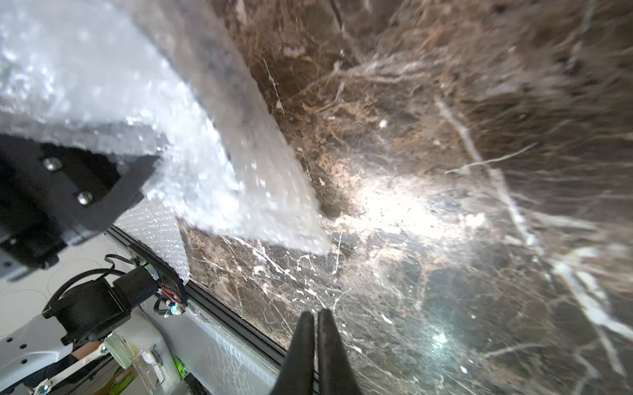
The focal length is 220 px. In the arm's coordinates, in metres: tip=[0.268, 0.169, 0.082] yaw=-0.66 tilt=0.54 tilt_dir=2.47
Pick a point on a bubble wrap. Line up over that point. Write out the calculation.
Bubble wrap: pixel (148, 221)
Where the gripper would land: (373, 230)
Gap right in the picture ≈ -0.375 m
Gap up in the picture ≈ -0.114 m, ignoring height (the point only appears above the landing spot because of the viewpoint)
Picture right, in the arm's axes = (cos(yaw), sin(yaw)) = (cos(-0.66), sin(-0.66)) = (0.790, -0.613)
Picture up, in the arm's axes = (-sin(yaw), cos(yaw)) = (0.613, 0.790)
Move = gap right × picture right + gap up × picture up = -0.375 × (0.790, -0.613) + (-0.114) × (0.613, 0.790) = (-0.366, 0.140) m
New position = tip + move = (0.268, 0.169) + (-0.366, 0.140) = (-0.098, 0.309) m
Length of the move = √((-0.366)² + 0.140²) = 0.392 m
Lined up before the move (within 0.02 m)? 0.392 ≥ 0.02, so no
